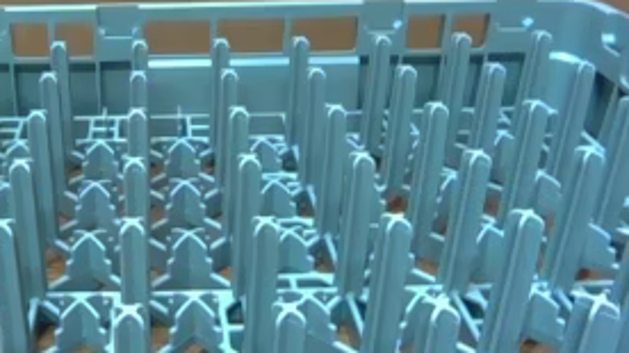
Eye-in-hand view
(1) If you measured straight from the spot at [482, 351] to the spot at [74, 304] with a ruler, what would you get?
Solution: 18.6 cm.
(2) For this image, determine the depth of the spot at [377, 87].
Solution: 55.6 cm.
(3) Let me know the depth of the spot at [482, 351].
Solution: 35.7 cm.
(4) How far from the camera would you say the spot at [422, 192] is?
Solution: 44.8 cm.
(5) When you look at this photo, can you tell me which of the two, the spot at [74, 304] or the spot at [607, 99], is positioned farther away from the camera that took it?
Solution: The spot at [607, 99].
